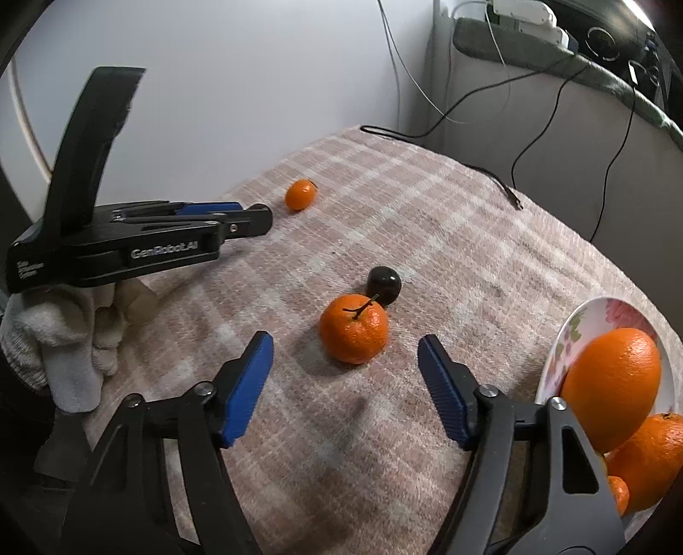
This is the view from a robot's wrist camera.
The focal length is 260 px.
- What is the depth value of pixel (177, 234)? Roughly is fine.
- 10 cm
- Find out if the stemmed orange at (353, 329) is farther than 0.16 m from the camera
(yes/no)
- no
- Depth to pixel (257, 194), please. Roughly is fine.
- 24 cm
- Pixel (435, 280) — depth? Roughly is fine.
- 17 cm
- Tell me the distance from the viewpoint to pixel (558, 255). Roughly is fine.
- 18 cm
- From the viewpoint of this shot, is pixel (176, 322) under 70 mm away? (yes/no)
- no
